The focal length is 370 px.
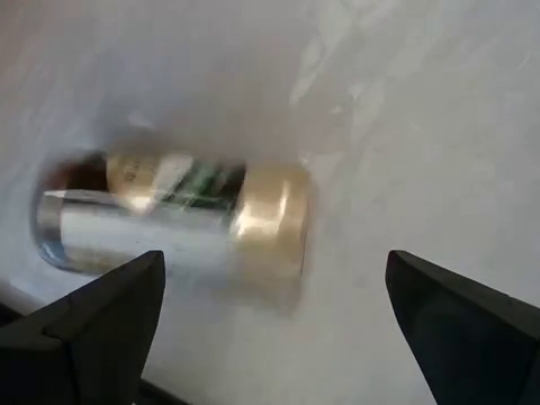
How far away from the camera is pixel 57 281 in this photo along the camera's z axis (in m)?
0.219

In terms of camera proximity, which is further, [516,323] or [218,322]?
[218,322]

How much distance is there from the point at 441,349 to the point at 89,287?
0.080 meters

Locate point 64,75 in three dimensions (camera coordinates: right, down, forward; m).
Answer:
(-0.102, -0.063, 0.175)

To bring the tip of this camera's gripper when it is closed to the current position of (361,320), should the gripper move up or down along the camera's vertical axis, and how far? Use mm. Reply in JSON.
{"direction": "down", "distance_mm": 56}

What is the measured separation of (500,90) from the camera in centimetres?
19.0

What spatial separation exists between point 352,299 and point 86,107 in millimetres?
190

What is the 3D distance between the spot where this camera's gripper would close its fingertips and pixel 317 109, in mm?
105

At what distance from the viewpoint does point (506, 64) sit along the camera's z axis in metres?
0.186

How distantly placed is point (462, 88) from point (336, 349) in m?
0.175

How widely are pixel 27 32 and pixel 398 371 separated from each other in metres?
0.302

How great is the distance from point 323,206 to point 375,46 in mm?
85

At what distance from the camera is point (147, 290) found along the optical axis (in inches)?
3.51

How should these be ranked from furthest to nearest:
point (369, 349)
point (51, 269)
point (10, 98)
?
point (369, 349)
point (51, 269)
point (10, 98)

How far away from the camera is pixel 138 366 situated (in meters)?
0.086

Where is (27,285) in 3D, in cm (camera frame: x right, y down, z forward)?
(-15.4, 5.3, 22.0)

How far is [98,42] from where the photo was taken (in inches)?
6.69

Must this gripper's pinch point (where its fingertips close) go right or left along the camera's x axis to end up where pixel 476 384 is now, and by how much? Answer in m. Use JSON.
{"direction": "right", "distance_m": 0.038}

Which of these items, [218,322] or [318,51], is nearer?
[318,51]

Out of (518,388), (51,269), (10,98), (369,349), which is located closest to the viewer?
(518,388)

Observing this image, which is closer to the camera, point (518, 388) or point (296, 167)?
point (518, 388)

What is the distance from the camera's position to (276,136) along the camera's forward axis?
0.192 metres

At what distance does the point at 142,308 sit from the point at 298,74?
0.138 meters

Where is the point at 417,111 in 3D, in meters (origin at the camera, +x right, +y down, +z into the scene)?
(0.076, -0.046, 0.191)

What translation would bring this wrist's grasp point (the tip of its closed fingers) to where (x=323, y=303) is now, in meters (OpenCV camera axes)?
(0.031, 0.044, 0.123)

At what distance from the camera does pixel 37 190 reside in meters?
0.196

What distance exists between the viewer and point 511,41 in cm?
18.2
